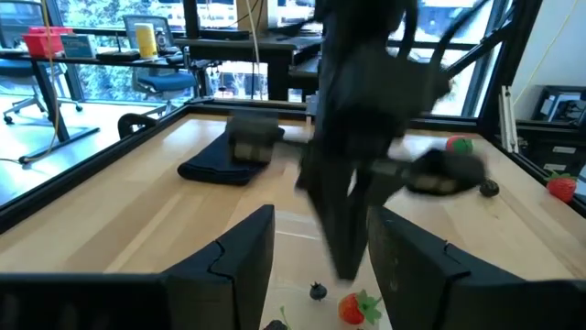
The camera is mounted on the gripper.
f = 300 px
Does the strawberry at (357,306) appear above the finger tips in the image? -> no
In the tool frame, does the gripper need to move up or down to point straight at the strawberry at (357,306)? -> down
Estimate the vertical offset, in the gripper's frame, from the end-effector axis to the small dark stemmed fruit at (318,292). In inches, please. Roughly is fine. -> down 6 inches
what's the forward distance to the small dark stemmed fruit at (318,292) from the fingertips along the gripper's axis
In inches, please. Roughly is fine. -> 5 inches
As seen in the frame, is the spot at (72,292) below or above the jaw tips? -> below
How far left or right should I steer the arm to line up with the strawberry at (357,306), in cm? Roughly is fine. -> right 4 centimetres
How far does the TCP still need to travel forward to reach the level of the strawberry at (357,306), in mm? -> 100 millimetres
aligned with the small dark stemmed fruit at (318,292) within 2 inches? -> no
